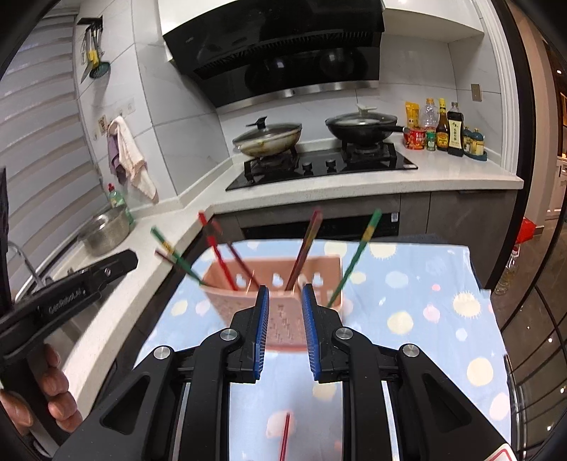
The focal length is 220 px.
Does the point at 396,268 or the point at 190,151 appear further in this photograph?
the point at 190,151

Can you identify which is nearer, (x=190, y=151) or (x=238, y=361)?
(x=238, y=361)

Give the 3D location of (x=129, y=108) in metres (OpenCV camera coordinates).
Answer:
(-0.610, -0.508, 0.585)

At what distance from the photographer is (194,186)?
0.889 meters

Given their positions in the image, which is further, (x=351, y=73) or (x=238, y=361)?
(x=351, y=73)

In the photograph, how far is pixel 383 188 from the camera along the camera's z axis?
64.8 cm

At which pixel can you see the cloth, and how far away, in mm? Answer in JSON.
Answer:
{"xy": [407, 283], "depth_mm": 378}

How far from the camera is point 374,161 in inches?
31.60

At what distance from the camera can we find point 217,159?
1.126 metres

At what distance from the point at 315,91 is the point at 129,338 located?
4.069 ft

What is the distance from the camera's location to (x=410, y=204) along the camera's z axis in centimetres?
67.2

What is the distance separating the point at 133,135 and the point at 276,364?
915 millimetres

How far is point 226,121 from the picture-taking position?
44.96 inches

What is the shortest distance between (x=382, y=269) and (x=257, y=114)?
108.5cm

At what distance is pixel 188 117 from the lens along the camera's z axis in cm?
84.7

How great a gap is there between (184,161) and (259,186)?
1.190ft

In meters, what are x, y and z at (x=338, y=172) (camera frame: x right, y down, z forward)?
(0.194, -0.236, 0.753)

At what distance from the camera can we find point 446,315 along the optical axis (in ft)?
0.959
